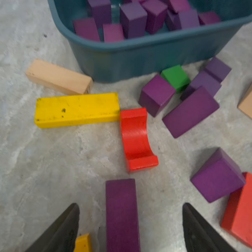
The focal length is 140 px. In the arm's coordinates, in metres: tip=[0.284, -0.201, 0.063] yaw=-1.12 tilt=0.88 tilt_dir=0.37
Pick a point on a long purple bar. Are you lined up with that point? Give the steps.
Long purple bar: at (122, 218)
Spot straight below the gripper: (128, 204)
Error right in the picture ≈ -0.006 m
Error up in the picture ≈ -0.010 m
Picture right, in the arm's axes = (cos(yaw), sin(yaw)) = (cos(-1.12), sin(-1.12)) = (0.436, -0.900)
Picture up, in the arm's axes = (-sin(yaw), cos(yaw)) = (0.900, 0.436)
Move = error right × picture right + error up × picture up = -0.006 × (0.436, -0.900) + (-0.010) × (0.900, 0.436) = (-0.012, 0.001) m
New position = tip + move = (0.284, -0.201) + (-0.012, 0.001) = (0.272, -0.200) m
Distance to move = √((-0.012)² + 0.001²) = 0.012 m
Lined up (within 0.02 m)? 0.012 < 0.02, so yes
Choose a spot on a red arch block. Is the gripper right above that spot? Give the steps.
Red arch block: at (136, 139)
Spot straight below the gripper: (128, 204)
Error right in the picture ≈ 0.009 m
Error up in the picture ≈ 0.057 m
Picture right, in the arm's axes = (cos(yaw), sin(yaw)) = (cos(-1.12), sin(-1.12)) = (0.436, -0.900)
Picture up, in the arm's axes = (-sin(yaw), cos(yaw)) = (0.900, 0.436)
Move = error right × picture right + error up × picture up = 0.009 × (0.436, -0.900) + 0.057 × (0.900, 0.436) = (0.055, 0.017) m
New position = tip + move = (0.284, -0.201) + (0.055, 0.017) = (0.339, -0.184) m
Distance to move = √(0.055² + 0.017²) = 0.058 m
Lined up (within 0.02 m)? 0.058 ≥ 0.02, so no
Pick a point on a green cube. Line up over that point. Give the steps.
Green cube: at (176, 77)
Spot straight below the gripper: (128, 204)
Error right in the picture ≈ 0.061 m
Error up in the picture ≈ 0.137 m
Picture right, in the arm's axes = (cos(yaw), sin(yaw)) = (cos(-1.12), sin(-1.12)) = (0.436, -0.900)
Picture up, in the arm's axes = (-sin(yaw), cos(yaw)) = (0.900, 0.436)
Move = error right × picture right + error up × picture up = 0.061 × (0.436, -0.900) + 0.137 × (0.900, 0.436) = (0.150, 0.005) m
New position = tip + move = (0.284, -0.201) + (0.150, 0.005) = (0.434, -0.196) m
Distance to move = √(0.150² + 0.005²) = 0.150 m
Lined up before moving (within 0.02 m)? 0.150 ≥ 0.02, so no
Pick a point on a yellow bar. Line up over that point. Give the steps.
Yellow bar: at (76, 110)
Spot straight below the gripper: (128, 204)
Error right in the picture ≈ -0.057 m
Error up in the picture ≈ 0.086 m
Picture right, in the arm's axes = (cos(yaw), sin(yaw)) = (cos(-1.12), sin(-1.12)) = (0.436, -0.900)
Picture up, in the arm's axes = (-sin(yaw), cos(yaw)) = (0.900, 0.436)
Move = error right × picture right + error up × picture up = -0.057 × (0.436, -0.900) + 0.086 × (0.900, 0.436) = (0.053, 0.089) m
New position = tip + move = (0.284, -0.201) + (0.053, 0.089) = (0.337, -0.112) m
Distance to move = √(0.053² + 0.089²) = 0.104 m
Lined up before moving (within 0.02 m)? 0.104 ≥ 0.02, so no
